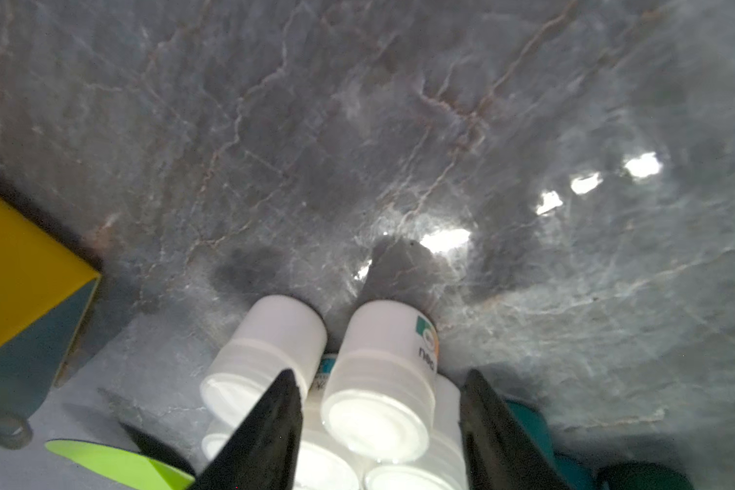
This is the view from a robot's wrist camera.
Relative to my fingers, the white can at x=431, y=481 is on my right.
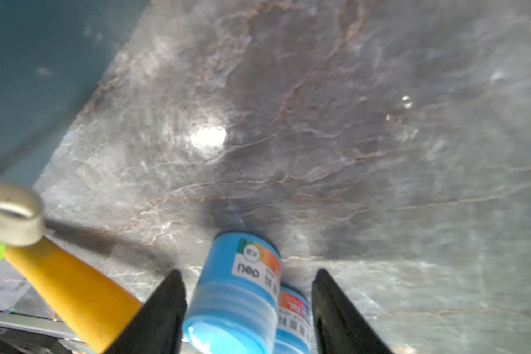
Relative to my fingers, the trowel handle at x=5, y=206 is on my left.
